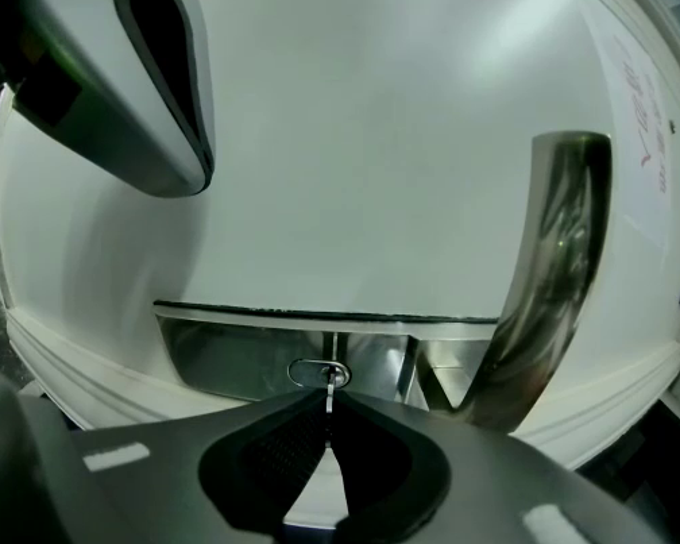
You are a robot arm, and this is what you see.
Depth of the lock at [304, 371] from the viewer in millimeters? Roughly is fine. Digits only.
126
What's the 3D distance the lock at [304, 371] to the spot at pixel [230, 350] in millimeters? Roughly is fine. Digits only.
51
Compare the spot at pixel [159, 374] with the spot at pixel [158, 245]: which one is closer to the camera?
spot at pixel [158, 245]
So how far away from us is the spot at pixel [170, 228] in this picture in millimeters? Roughly is fine. Digits only.
108
